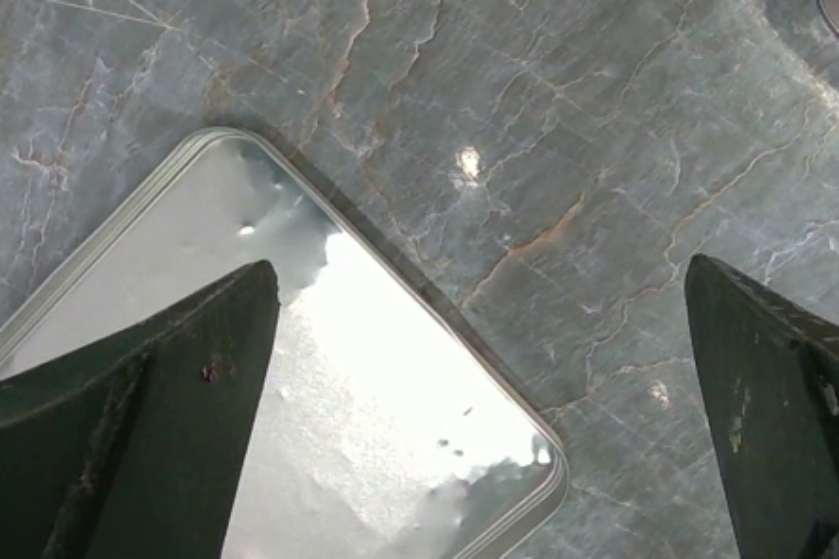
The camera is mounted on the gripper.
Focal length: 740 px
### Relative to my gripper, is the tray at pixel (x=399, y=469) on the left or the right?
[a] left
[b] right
[a]

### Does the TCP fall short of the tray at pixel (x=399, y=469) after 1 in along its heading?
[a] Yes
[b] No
[b]

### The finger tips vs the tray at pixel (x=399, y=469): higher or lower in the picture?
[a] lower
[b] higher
[b]

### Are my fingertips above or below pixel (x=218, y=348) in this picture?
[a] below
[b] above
[b]

